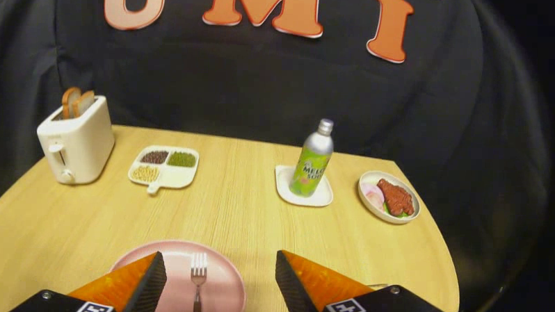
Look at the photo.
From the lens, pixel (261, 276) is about 31.6cm away.
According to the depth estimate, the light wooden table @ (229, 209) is 43.7cm from the camera.
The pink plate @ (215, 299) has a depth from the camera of 25.3cm.
